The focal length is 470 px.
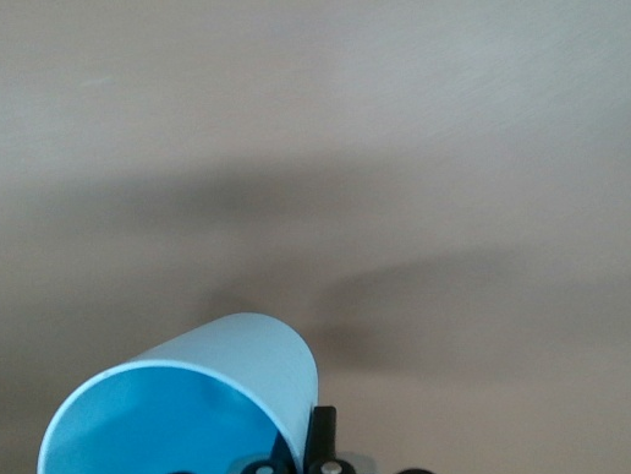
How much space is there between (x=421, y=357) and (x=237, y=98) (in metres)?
0.17

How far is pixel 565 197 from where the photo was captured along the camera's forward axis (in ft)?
0.74

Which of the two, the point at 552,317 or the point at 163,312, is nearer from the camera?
the point at 552,317

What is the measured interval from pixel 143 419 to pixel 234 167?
127 mm

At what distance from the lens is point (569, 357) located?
244 mm

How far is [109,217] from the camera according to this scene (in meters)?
0.26

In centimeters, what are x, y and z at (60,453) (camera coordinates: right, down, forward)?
(-7.4, 6.3, 13.8)

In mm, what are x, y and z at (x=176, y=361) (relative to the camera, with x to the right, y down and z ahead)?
(-36, 33, 125)

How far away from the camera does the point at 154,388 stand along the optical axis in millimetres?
184

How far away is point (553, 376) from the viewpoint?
0.813 feet

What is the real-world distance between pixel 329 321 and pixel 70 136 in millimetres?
166

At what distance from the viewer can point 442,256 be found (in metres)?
0.24

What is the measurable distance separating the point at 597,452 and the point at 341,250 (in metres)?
0.19

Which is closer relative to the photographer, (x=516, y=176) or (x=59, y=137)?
(x=516, y=176)

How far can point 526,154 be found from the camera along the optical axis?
225mm

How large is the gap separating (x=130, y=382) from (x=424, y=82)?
0.591ft

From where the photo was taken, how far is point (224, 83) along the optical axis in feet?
0.78

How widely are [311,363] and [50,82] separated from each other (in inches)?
7.54

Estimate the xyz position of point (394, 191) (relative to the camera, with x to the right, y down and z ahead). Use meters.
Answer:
(0.040, -0.023, 0.238)

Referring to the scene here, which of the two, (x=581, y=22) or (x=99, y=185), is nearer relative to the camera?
(x=581, y=22)

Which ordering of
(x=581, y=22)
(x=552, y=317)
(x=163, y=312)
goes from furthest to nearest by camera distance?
(x=163, y=312), (x=552, y=317), (x=581, y=22)

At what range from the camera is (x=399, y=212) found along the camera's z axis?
24.0 cm

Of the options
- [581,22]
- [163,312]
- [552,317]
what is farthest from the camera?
[163,312]
